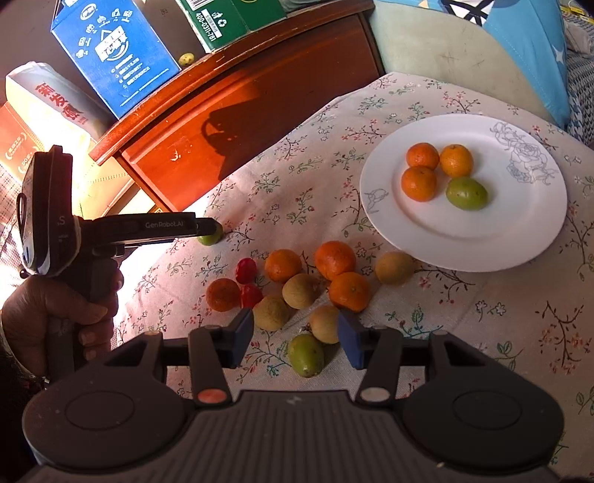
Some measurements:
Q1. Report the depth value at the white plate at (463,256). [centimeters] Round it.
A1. 17

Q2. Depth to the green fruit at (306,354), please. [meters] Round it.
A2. 0.17

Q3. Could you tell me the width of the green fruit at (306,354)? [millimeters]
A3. 25

